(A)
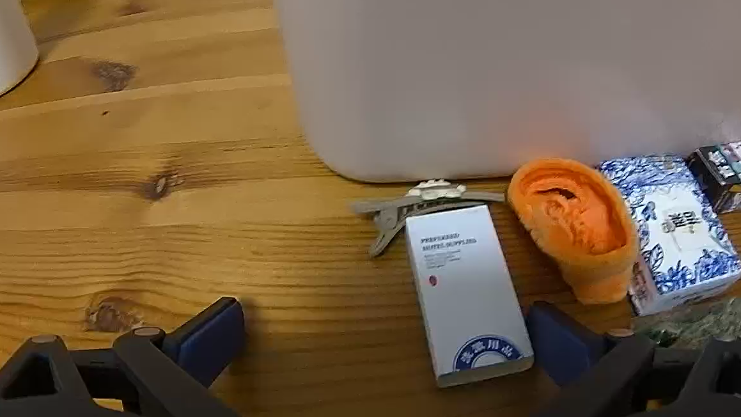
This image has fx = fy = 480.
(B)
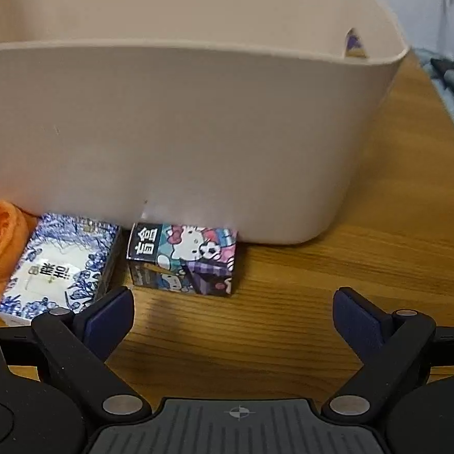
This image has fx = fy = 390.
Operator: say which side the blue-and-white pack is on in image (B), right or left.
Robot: left
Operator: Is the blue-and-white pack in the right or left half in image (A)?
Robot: right
